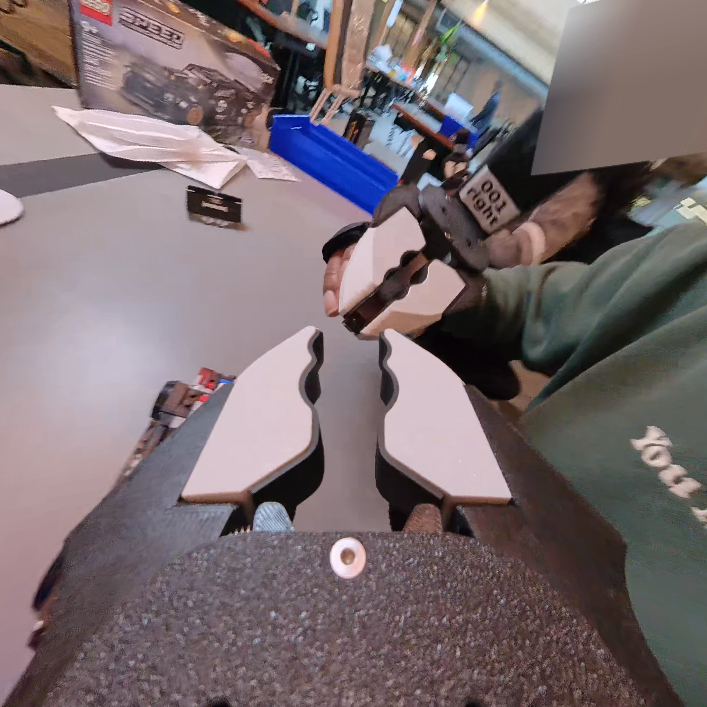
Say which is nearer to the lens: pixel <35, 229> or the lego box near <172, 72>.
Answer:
Comparing pixel <35, 229> and the lego box near <172, 72>, the smaller distance from the camera belongs to pixel <35, 229>.
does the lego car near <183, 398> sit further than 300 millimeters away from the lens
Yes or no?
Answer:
no
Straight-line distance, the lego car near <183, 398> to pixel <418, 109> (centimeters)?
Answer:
A string stretched from the lego car near <183, 398> to pixel <418, 109> would measure 378.1 centimeters.
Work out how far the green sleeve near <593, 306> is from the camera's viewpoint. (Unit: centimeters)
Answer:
From the lens, the green sleeve near <593, 306> is about 31.9 centimeters away.
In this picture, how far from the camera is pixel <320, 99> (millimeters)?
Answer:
The distance between the lens and pixel <320, 99> is 977 millimeters.
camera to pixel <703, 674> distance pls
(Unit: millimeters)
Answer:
Looking through the camera, pixel <703, 674> is about 142 millimeters away.
